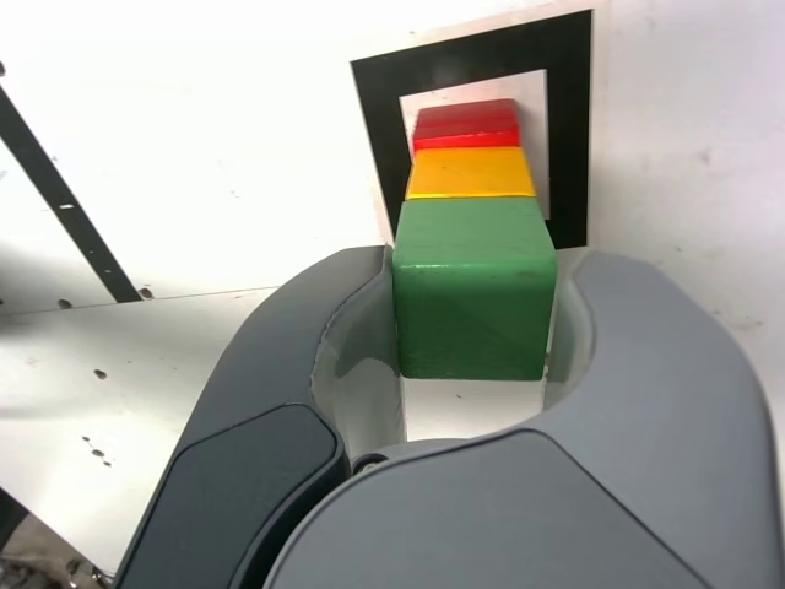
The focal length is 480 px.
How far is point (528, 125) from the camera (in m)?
0.21
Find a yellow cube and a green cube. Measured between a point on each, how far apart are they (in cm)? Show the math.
Yellow cube: pixel (459, 172), depth: about 15.6 cm
Green cube: pixel (472, 258), depth: about 11.2 cm
Difference in the image plane: about 3.2 cm
Depth difference = 15.6 - 11.2 = 4.4 cm
Total distance = sqrt(difference in the image plane^2 + depth difference^2) = sqrt(3.2^2 + 4.4^2) = 5.4 cm
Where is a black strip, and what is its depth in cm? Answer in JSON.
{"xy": [91, 239], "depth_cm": 27.9}
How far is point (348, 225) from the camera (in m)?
0.25
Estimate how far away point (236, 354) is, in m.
0.09
